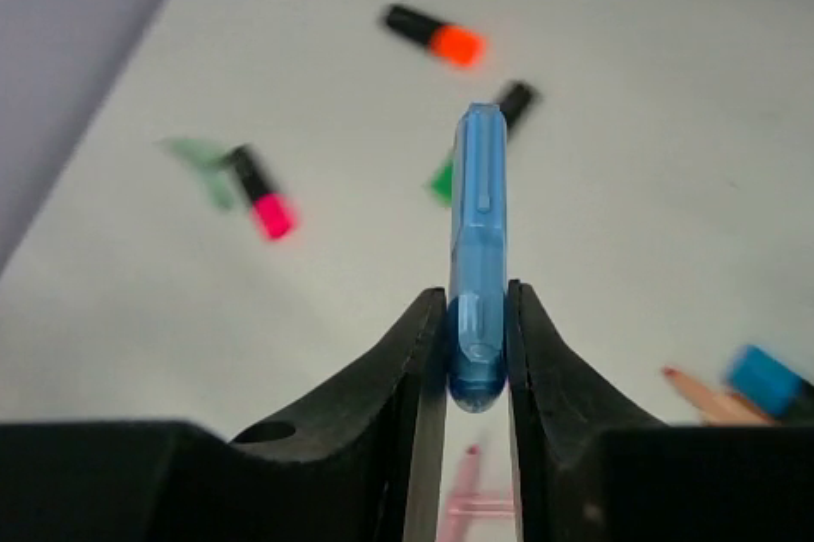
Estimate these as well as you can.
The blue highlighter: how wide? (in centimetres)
1.1 cm
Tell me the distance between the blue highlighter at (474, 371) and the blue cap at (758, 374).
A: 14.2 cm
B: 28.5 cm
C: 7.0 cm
B
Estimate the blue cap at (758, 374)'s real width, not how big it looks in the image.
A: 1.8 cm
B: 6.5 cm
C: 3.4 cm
C
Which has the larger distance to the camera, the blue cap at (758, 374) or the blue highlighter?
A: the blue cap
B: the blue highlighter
A
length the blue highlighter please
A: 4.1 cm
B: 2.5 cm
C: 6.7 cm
C
